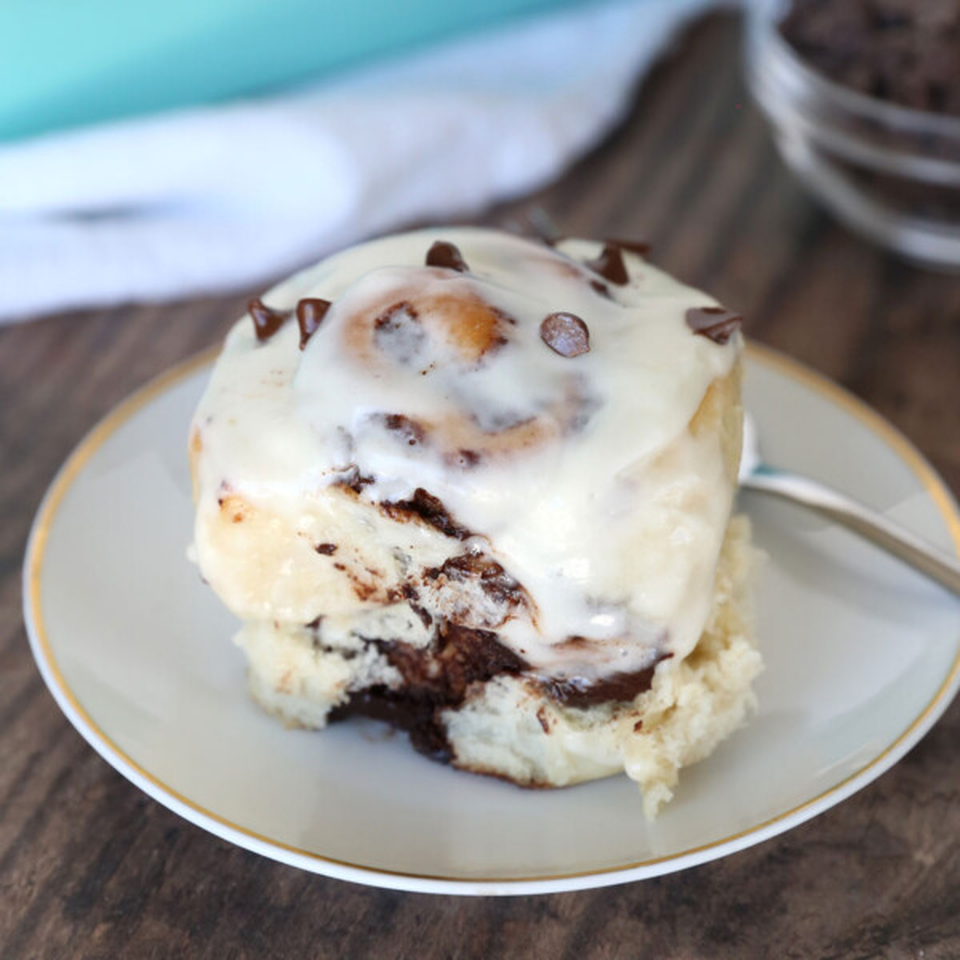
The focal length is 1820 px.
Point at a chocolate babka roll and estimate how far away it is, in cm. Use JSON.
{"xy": [488, 503], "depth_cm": 27.4}
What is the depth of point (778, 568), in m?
0.33
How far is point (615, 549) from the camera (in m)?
0.28
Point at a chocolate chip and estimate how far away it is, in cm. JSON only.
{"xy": [714, 322], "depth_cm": 29.2}
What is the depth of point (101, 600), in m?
0.32
